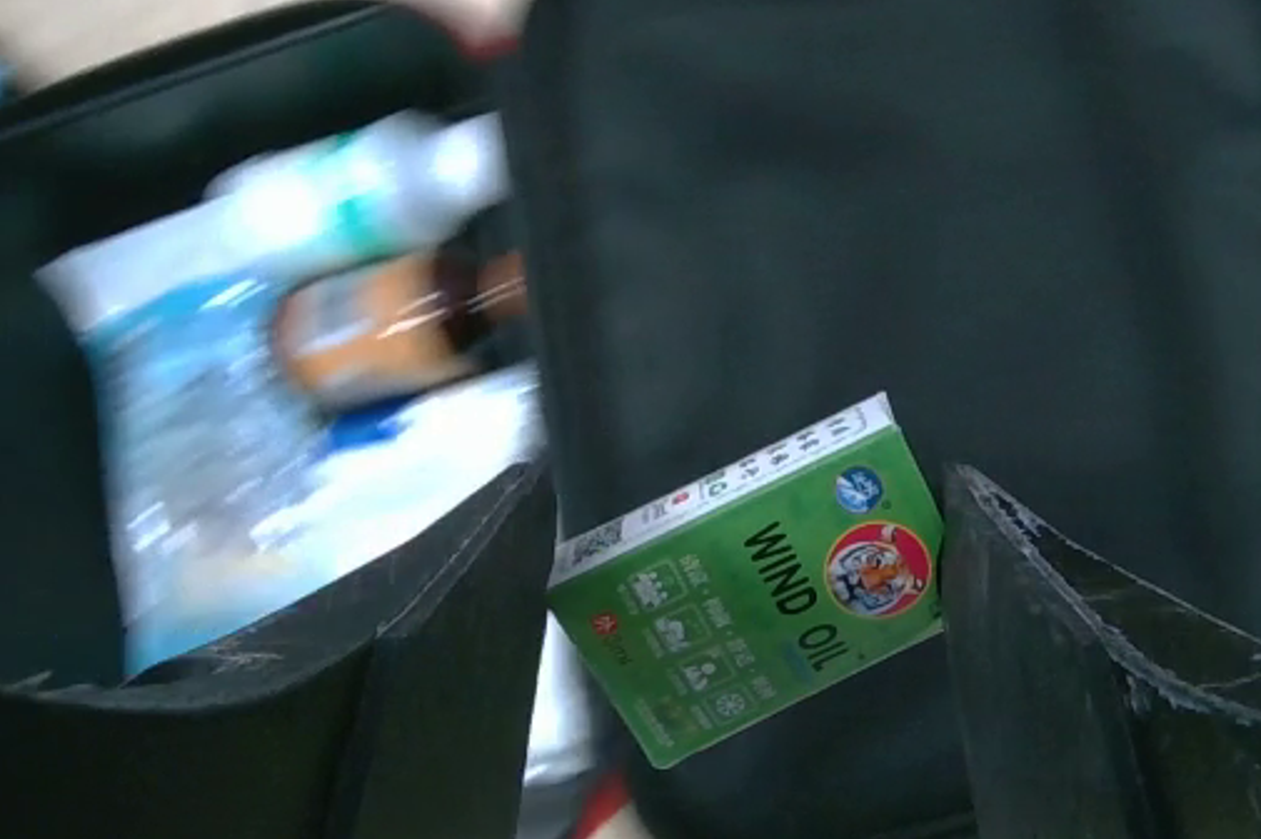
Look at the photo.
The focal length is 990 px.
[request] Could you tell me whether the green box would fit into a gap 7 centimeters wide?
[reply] Yes.
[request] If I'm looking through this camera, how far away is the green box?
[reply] About 13.8 centimeters.
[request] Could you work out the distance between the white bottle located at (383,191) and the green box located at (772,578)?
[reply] About 22.9 centimeters.
